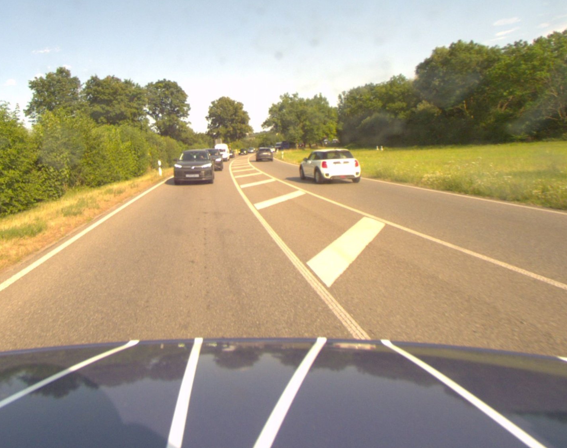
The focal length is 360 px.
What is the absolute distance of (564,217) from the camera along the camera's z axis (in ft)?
31.1

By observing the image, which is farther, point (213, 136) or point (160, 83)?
point (213, 136)

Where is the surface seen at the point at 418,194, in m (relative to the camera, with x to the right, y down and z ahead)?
(4.15, -1.08, 13.27)

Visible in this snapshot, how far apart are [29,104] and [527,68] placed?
70.5 m

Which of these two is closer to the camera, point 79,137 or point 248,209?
point 248,209

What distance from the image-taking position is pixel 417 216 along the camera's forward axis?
9.27 meters

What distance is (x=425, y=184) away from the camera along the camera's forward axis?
1473 cm

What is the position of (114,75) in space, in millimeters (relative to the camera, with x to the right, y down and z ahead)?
(-32748, -28447, 62048)

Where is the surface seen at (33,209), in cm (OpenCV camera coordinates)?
(-746, -31, 961)

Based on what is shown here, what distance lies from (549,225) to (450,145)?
5884cm

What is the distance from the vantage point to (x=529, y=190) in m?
11.8

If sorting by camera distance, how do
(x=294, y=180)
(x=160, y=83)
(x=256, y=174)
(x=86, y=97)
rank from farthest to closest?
(x=160, y=83) > (x=86, y=97) > (x=256, y=174) > (x=294, y=180)

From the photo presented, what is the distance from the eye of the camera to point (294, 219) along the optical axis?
8.93 meters

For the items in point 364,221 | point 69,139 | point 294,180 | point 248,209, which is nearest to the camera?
point 364,221

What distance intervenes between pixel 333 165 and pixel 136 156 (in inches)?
534

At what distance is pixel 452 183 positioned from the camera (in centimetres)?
1315

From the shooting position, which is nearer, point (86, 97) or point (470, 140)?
point (86, 97)

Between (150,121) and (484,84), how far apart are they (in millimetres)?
55919

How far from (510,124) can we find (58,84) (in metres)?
66.6

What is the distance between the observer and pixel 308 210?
10198mm

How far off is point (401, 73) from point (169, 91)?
50338mm

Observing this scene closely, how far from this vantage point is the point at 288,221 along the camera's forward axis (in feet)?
28.5

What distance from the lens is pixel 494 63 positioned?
62481mm
